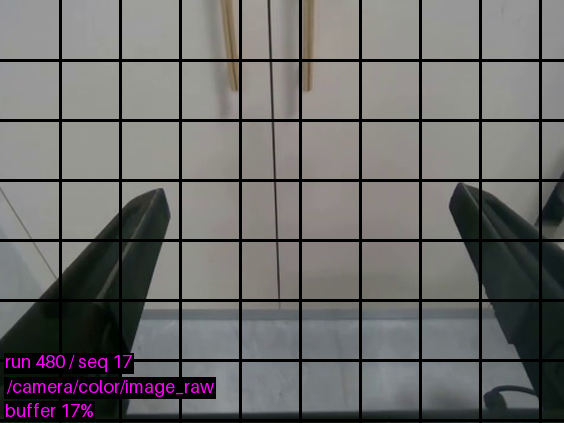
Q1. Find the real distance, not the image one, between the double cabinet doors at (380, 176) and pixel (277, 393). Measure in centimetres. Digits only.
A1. 46.1

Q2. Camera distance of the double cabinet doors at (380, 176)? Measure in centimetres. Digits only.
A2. 52.1

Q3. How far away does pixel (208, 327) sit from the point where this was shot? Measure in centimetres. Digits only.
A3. 82.0

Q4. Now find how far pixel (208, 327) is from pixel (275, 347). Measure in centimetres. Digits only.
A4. 15.1

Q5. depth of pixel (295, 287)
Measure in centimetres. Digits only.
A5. 67.3

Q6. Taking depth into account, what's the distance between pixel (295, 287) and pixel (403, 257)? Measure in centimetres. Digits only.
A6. 19.0

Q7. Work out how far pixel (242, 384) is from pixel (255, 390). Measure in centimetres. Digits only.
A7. 2.8

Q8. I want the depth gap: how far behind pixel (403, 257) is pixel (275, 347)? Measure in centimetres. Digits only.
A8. 15.7

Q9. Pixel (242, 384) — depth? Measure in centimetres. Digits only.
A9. 73.3

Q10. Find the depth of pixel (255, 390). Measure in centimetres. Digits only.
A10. 72.5

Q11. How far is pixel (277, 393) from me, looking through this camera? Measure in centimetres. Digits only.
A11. 72.1

